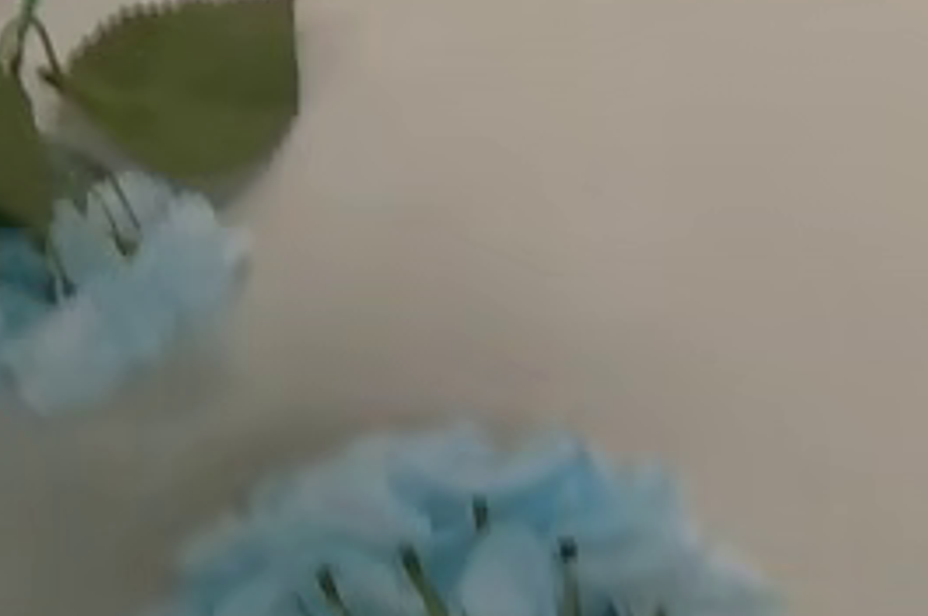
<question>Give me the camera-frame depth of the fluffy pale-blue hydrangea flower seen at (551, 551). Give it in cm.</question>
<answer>Approx. 33.8 cm.</answer>
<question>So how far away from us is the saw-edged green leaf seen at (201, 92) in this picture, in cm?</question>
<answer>Approx. 49.8 cm.</answer>
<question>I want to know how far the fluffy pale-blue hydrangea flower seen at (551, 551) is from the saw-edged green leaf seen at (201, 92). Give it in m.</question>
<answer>Approx. 0.243 m.</answer>
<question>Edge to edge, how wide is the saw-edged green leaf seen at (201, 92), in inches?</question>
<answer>Approx. 3.1 in.</answer>
